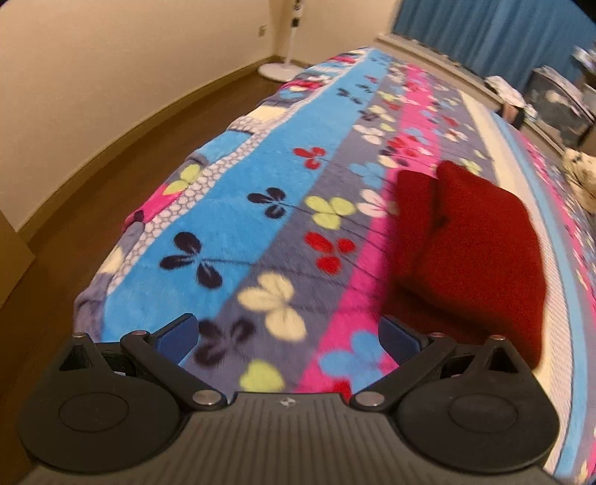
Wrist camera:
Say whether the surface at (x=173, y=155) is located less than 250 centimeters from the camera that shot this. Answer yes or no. yes
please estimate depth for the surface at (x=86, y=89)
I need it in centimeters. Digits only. 68.4
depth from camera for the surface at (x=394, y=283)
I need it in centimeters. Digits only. 27.8
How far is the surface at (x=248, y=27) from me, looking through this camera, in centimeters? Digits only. 133.3
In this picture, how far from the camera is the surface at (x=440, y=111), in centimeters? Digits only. 75.6
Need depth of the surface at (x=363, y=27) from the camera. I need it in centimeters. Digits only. 141.7
